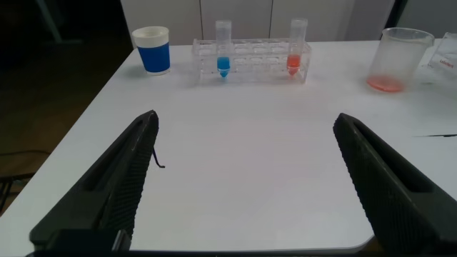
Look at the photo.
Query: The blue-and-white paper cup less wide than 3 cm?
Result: no
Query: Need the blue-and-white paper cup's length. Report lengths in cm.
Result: 10.8
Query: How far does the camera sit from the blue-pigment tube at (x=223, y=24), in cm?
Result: 45.3
